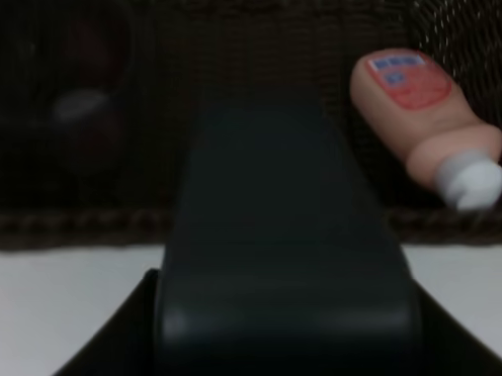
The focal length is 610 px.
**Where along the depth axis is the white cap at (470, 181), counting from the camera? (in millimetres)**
about 270 mm

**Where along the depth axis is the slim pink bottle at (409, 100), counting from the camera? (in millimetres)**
about 311 mm

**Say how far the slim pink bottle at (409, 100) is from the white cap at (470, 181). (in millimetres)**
about 58 mm

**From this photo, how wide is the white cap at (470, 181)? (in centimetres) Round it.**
about 3 cm

